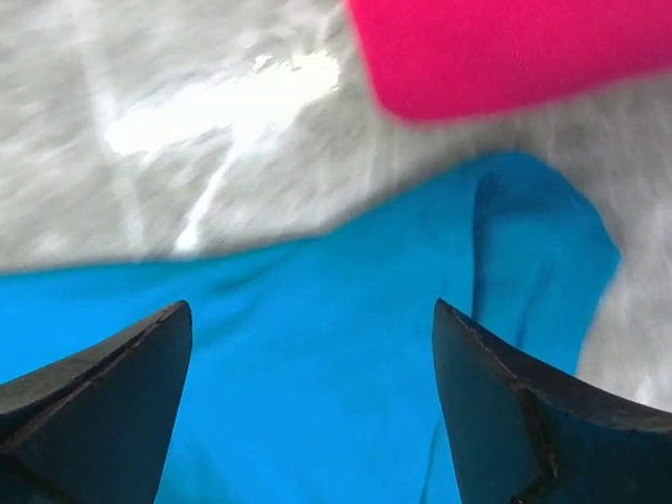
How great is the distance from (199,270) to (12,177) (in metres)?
0.103

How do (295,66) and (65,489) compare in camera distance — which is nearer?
(65,489)

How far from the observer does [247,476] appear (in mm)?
276

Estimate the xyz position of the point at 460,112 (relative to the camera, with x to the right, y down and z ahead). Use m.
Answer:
(0.034, -0.038, 0.138)

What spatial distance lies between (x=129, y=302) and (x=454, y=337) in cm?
18.0

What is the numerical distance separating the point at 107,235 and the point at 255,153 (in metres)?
0.089

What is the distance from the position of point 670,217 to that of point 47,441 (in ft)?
0.637

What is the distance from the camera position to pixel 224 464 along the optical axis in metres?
0.277

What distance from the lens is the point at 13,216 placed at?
24.9cm

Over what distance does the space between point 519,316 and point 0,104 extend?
24.3 cm

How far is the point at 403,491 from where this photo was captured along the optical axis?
253 mm

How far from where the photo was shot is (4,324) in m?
0.274

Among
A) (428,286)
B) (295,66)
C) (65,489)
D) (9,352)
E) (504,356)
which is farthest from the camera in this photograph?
(9,352)

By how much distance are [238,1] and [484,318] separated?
154mm

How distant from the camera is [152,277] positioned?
0.240 meters

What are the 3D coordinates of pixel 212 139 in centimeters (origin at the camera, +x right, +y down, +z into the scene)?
(-5.0, -4.6, 20.7)

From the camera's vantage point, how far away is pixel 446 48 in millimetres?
129

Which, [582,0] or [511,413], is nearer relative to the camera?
[511,413]

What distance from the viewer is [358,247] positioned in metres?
0.211

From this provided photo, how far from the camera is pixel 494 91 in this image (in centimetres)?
13.3

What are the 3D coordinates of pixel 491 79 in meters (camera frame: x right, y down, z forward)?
(0.040, -0.044, 0.131)

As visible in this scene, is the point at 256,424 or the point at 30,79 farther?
the point at 256,424

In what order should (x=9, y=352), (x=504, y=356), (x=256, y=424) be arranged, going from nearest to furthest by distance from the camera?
(x=504, y=356) → (x=256, y=424) → (x=9, y=352)
